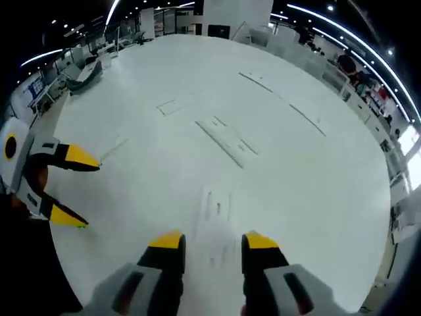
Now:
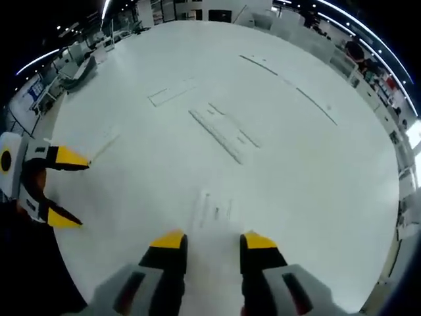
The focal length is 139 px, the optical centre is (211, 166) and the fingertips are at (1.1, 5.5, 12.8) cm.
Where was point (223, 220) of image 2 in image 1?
[224, 221]
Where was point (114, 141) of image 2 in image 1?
[122, 144]
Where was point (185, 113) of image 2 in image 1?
[192, 123]
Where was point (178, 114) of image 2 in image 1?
[185, 124]
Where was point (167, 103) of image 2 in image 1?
[175, 113]
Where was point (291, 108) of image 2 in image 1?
[285, 122]
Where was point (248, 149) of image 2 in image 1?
[248, 156]
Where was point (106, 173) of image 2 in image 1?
[112, 175]
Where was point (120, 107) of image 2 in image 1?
[127, 114]
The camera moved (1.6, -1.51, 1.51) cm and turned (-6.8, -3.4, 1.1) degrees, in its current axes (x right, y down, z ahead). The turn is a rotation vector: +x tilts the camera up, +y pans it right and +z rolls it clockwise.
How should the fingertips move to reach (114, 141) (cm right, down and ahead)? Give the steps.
In image 1: (122, 144)
Lens distortion: too large to triangulate
Depth by eye ~ 16.3 cm
Right of the camera ~ -14.0 cm
Down from the camera ~ -3.7 cm
Offset = (right, down, depth) - fingertips = (-14.0, -3.7, 16.3) - (1.1, 5.5, 12.8) = (-15.1, -9.2, 3.5) cm
Would the fingertips close on that exact spot? no
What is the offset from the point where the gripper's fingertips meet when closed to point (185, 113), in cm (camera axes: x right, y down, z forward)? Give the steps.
In image 1: (192, 123)
Lens distortion: small
Corrected for the turn = (192, 123) rotated by (6.8, 3.4, -1.1) degrees = (199, 105)
Shift in x = 199 - 185 = 14 px
Pixels from centre = 199 - 211 = -12 px
Depth = (focal length * move right - pixels from centre * move ahead) / shift = (139 * 1.6 - (-12) * 1.51) / 14 = (222.4 - (-18.12)) / 14 = 240.52 / 14 = 17.2 cm
Right of the camera ~ -3.3 cm
Down from the camera ~ -7.0 cm
Offset = (right, down, depth) - fingertips = (-3.3, -7.0, 17.2) - (1.1, 5.5, 12.8) = (-4.4, -12.5, 4.4) cm
Would the fingertips close on that exact spot? no
